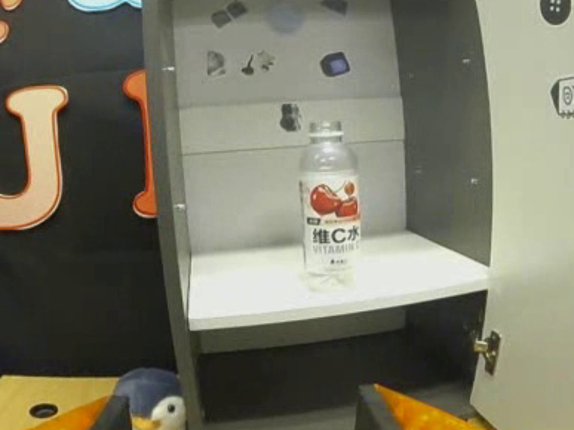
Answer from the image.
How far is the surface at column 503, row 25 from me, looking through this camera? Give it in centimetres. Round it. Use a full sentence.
The z-distance from the camera to the surface at column 503, row 25 is 41 cm.
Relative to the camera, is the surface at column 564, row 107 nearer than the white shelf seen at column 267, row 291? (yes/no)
Yes
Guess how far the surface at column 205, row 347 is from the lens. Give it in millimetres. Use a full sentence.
The camera is separated from the surface at column 205, row 347 by 721 mm.
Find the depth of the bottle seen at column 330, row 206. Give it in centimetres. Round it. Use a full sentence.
The bottle seen at column 330, row 206 lies at roughly 48 cm from the camera.
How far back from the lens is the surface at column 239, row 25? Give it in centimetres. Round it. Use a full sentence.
The depth of the surface at column 239, row 25 is 68 cm.
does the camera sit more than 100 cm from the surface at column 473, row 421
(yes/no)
No
